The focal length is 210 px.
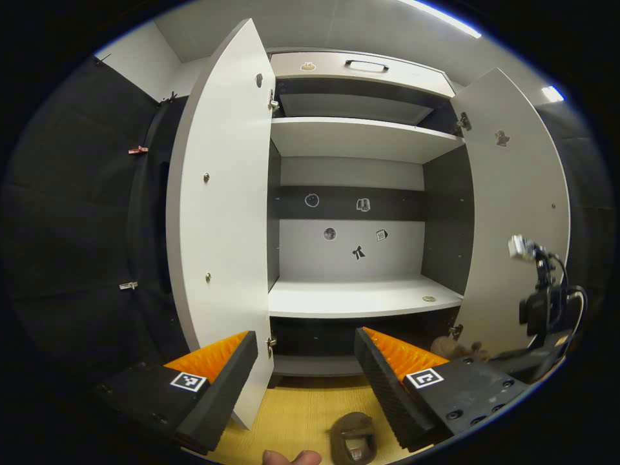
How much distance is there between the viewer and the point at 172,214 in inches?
4.87

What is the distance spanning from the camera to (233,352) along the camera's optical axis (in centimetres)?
10.7

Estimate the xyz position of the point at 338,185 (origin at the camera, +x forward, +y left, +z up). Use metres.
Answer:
(0.656, -0.092, 0.174)

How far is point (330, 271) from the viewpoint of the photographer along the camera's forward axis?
66.9cm

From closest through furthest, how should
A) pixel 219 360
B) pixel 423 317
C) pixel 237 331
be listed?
pixel 219 360 < pixel 237 331 < pixel 423 317

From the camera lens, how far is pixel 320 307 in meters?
0.41

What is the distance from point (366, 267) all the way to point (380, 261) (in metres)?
0.06

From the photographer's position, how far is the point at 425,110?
463 millimetres

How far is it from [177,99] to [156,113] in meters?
0.16

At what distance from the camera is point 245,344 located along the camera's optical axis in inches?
4.76

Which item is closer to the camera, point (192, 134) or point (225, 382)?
point (225, 382)

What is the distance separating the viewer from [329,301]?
1.482 feet

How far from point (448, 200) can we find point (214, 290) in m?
0.61

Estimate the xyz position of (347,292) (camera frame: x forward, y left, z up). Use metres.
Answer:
(0.517, -0.100, -0.178)

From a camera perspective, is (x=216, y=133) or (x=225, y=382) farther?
(x=216, y=133)

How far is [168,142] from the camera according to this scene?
0.76m

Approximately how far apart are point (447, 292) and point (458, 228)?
7.63 inches
